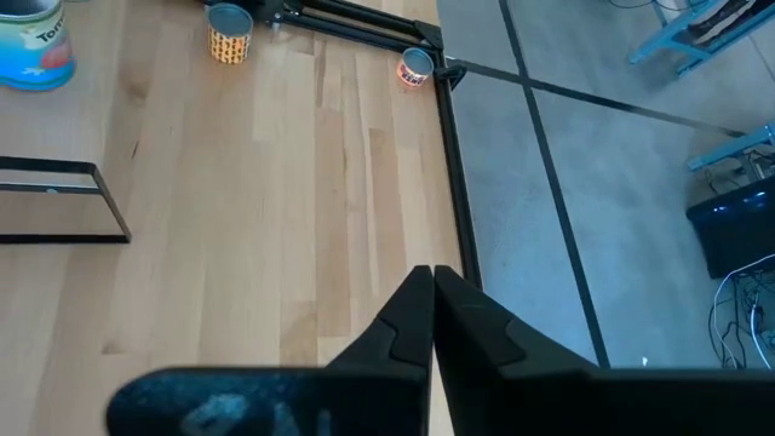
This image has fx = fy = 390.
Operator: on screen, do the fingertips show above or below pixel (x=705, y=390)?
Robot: Above
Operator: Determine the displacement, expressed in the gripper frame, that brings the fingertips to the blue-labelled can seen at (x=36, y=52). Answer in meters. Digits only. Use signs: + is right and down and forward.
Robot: (-0.297, -0.067, 0.245)
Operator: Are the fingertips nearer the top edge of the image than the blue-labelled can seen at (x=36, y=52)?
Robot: No
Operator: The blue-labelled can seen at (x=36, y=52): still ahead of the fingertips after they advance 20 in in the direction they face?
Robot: No
